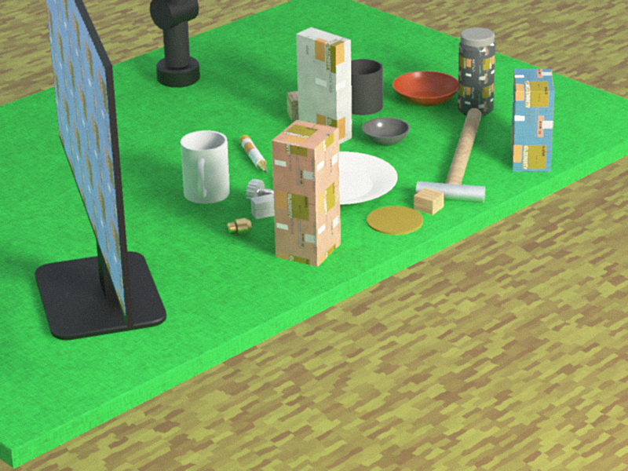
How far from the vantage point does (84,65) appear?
2380 millimetres

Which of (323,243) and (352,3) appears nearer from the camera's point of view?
(323,243)

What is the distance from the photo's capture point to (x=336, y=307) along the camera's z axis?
440.6 cm

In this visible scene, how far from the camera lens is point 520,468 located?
3.808 m

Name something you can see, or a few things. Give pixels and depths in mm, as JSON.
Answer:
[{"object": "bolt", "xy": [257, 189], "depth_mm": 2904}, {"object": "mug", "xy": [205, 166], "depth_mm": 2890}]

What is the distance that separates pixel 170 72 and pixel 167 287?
738 mm

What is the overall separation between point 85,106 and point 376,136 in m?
0.756

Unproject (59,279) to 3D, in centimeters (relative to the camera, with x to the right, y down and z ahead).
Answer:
(-38.5, 6.6, 269.6)

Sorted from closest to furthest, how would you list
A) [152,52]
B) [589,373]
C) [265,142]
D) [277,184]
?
[277,184] → [265,142] → [152,52] → [589,373]

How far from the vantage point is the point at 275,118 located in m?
3.204

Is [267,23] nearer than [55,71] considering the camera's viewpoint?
No

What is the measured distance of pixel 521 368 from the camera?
414.7 cm

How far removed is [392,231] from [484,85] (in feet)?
1.525

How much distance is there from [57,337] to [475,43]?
0.986 metres

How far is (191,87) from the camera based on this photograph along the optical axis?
3333 mm

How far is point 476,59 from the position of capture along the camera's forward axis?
3.134 m

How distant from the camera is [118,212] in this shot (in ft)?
7.437

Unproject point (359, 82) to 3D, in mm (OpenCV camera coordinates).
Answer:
(82, -274, 3179)
